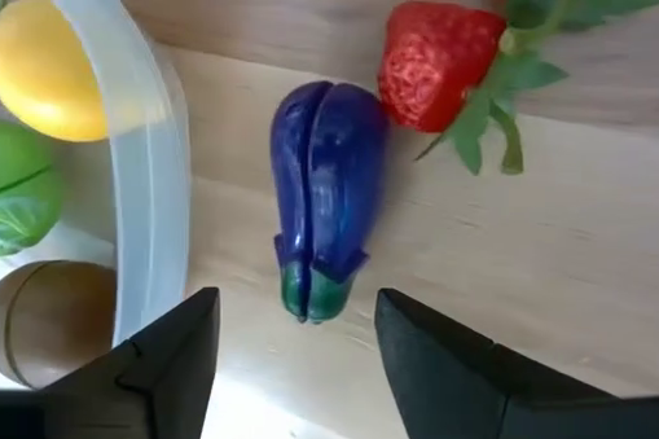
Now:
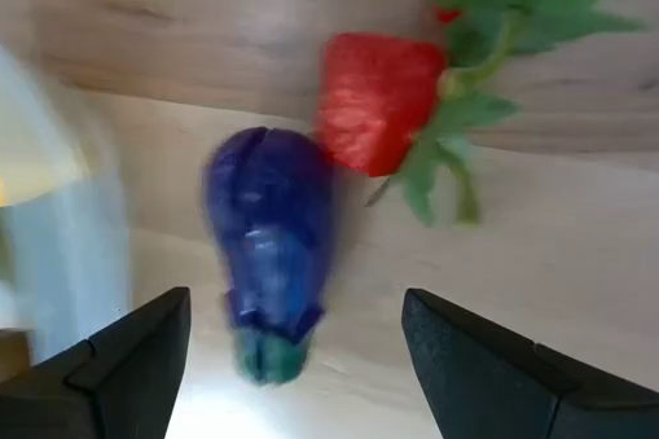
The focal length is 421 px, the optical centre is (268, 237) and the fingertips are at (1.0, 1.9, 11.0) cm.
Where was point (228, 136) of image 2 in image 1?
[294, 89]
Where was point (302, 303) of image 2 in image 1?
[349, 245]
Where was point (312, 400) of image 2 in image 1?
[343, 346]
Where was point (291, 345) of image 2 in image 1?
[335, 285]
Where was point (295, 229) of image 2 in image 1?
[350, 176]
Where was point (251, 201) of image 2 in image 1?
[315, 143]
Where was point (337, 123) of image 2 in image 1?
[401, 76]
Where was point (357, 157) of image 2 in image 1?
[416, 109]
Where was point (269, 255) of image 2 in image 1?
[325, 198]
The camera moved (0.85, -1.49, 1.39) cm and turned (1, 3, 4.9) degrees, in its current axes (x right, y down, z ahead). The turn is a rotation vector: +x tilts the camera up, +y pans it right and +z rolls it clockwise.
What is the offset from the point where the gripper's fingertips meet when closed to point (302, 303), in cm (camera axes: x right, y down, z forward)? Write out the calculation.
In image 1: (349, 245)
Lens distortion: small
With the camera's turn undone = (349, 245) rotated by (-1, -3, -4.9) degrees = (327, 246)
Shift in y = 246 - 303 = -57 px
Pixels from centre = 246 - 237 = 9 px
Depth = (focal length * move down - pixels from centre * move ahead) / shift = (421 * (-1.49) - 9 * 1.39) / (-57) = (-627.29 - 12.51) / (-57) = -639.8 / (-57) = 11.2 cm
Right of the camera = (x - centre x) * depth / focal length = (302 - 268) * 11.2 / 421 = 0.9 cm
Down from the camera = (y - centre y) * depth / focal length = (303 - 237) * 11.2 / 421 = 1.8 cm
Offset = (right, down, depth) - fingertips = (0.9, 1.8, 11.2) - (1.0, 1.9, 11.0) = (-0.1, -0.1, 0.2) cm
If I closed now, would that point be between the fingertips? yes
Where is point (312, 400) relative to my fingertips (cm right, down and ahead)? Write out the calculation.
In image 1: (343, 346)
Lens distortion: small
With the camera's turn undone = (343, 346) rotated by (-1, -3, -4.9) degrees = (330, 347)
Shift in y = 347 - 400 = -53 px
Pixels from centre = 347 - 237 = 110 px
Depth = (focal length * move down - pixels from centre * move ahead) / shift = (421 * (-1.49) - 110 * 1.39) / (-53) = (-627.29 - 152.9) / (-53) = -780.19 / (-53) = 14.7 cm
Right of the camera = (x - centre x) * depth / focal length = (312 - 268) * 14.7 / 421 = 1.5 cm
Down from the camera = (y - centre y) * depth / focal length = (400 - 237) * 14.7 / 421 = 5.7 cm
Offset = (right, down, depth) - fingertips = (1.5, 5.7, 14.7) - (1.0, 1.9, 11.0) = (0.5, 3.8, 3.7) cm
If I closed now, would that point be between the fingertips? no
